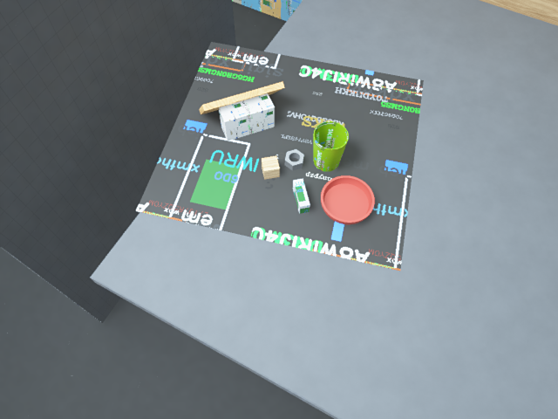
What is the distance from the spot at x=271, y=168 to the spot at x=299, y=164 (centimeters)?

5.5

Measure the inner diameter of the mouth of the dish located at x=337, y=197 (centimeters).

8.5

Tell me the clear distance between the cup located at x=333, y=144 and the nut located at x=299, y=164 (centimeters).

1.7

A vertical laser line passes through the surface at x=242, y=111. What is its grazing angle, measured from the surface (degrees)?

89

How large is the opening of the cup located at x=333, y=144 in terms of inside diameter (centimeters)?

5.8

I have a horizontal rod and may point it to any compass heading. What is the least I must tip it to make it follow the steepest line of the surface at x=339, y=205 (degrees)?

0

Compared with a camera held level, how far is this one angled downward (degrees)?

62

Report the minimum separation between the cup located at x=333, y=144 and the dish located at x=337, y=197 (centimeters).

2.4

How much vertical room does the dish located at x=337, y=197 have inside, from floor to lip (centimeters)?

1.5

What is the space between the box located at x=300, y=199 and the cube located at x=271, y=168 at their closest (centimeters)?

3.4

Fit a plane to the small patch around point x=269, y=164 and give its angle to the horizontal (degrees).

0

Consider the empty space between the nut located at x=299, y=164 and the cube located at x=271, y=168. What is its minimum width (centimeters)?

1.5

